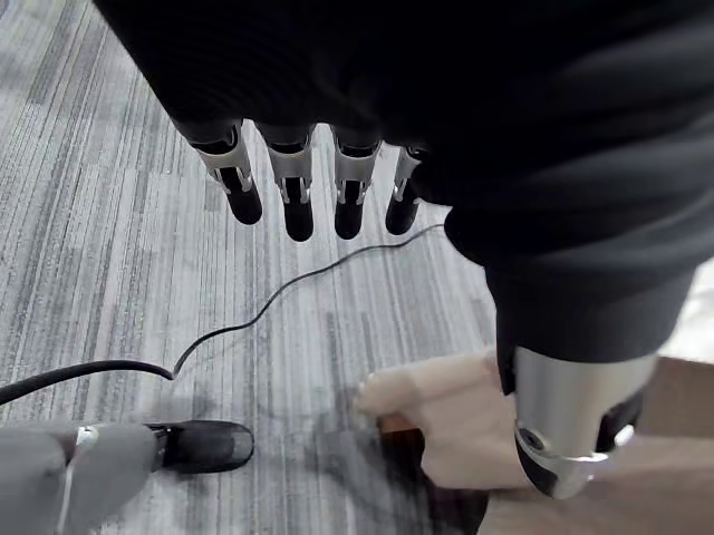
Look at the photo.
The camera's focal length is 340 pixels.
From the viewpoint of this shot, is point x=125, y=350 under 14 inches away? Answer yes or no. no
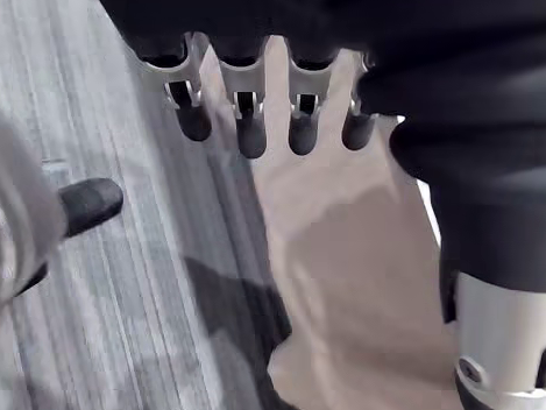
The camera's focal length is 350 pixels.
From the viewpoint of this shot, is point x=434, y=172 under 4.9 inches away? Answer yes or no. yes
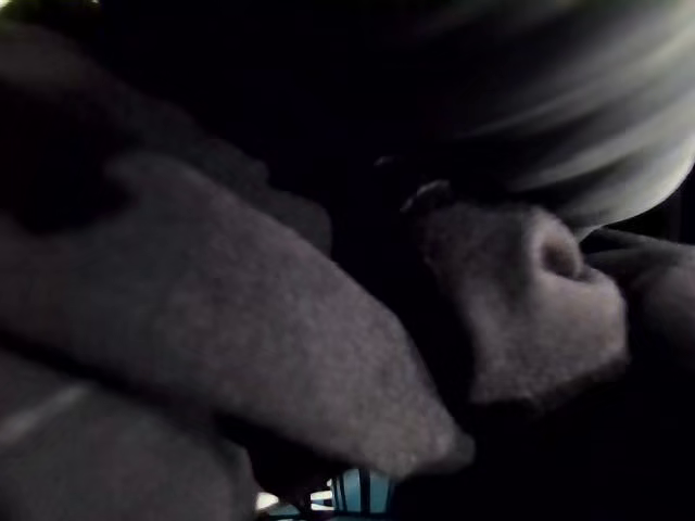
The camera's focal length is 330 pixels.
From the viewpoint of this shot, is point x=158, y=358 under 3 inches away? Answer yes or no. yes
